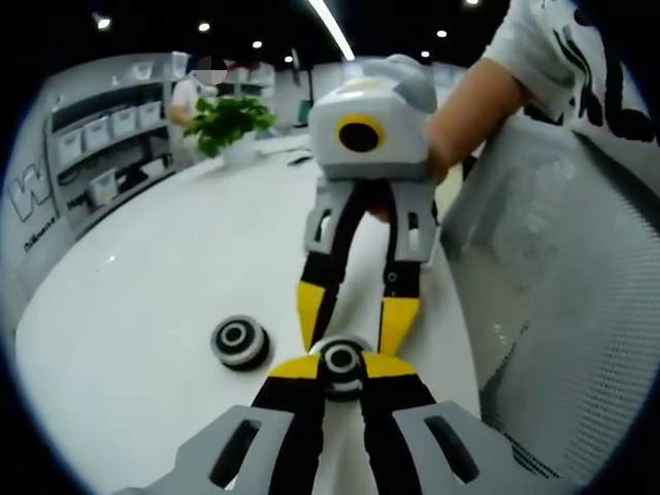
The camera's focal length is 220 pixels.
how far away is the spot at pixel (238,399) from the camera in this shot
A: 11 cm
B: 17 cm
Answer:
A
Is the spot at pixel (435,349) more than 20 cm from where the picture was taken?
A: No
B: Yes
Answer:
A
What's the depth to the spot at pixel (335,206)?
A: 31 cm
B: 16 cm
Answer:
B
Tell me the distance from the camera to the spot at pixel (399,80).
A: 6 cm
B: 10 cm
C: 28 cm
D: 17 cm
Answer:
B
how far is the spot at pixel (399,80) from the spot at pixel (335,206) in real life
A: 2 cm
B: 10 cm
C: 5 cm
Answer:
B
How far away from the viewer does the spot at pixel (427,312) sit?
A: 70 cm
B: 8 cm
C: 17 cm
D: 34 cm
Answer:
C
